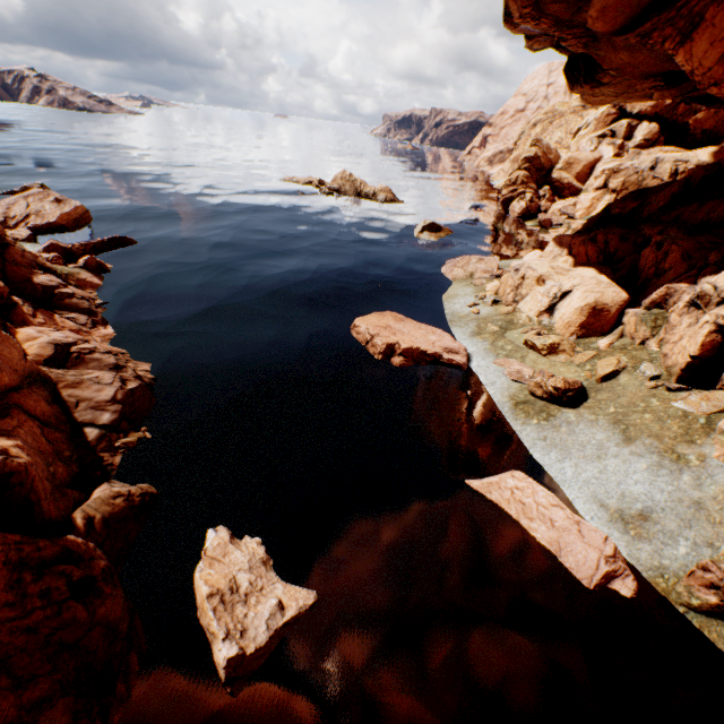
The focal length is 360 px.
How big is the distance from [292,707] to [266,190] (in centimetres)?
4525

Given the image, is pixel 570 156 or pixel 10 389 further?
pixel 570 156

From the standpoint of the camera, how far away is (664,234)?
1527 cm

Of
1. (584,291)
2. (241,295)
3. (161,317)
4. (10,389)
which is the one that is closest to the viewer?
(10,389)

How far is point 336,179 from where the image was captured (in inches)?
1777

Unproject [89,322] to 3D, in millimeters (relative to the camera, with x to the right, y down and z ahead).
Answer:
(-10575, -1517, 14070)

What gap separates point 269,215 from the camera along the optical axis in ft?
107

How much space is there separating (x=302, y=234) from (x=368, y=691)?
27913 mm

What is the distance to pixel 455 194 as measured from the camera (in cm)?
5516

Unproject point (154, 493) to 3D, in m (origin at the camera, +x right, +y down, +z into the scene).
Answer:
(-5.05, 3.21, 8.81)

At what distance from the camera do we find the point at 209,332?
15.4 m

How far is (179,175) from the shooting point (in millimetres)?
44031

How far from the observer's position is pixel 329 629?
22.8 ft

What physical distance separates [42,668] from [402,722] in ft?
17.8

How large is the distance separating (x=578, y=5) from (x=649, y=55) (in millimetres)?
3422

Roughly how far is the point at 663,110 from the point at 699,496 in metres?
49.4

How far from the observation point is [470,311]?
19016 millimetres

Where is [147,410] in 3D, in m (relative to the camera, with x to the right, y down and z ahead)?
(-6.57, 1.47, 11.09)

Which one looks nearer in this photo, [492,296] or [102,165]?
[492,296]

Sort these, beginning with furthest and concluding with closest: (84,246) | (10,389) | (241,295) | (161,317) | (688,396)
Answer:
(84,246), (241,295), (161,317), (688,396), (10,389)

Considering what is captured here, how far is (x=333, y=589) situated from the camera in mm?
7551

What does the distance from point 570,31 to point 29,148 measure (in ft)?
214

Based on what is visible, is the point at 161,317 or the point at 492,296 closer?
the point at 161,317
